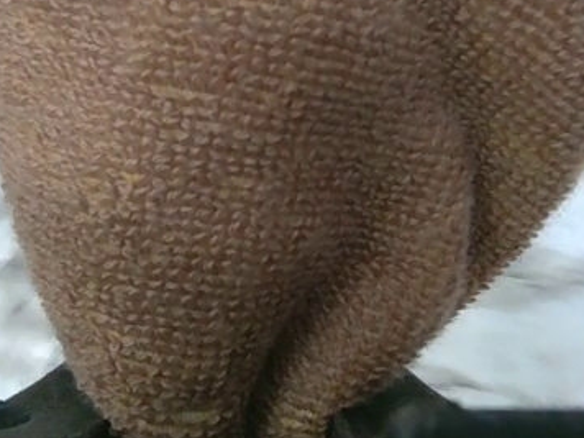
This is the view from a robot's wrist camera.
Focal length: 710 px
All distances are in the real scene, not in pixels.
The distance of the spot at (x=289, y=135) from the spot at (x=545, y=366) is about 236mm.
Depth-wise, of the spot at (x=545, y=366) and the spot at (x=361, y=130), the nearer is the spot at (x=361, y=130).
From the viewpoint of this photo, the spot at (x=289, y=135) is 69mm away.
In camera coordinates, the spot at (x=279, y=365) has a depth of 80mm.
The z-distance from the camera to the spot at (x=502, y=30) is 72mm.
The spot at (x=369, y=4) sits 67mm from the camera.
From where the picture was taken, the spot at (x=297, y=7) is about 65mm away.
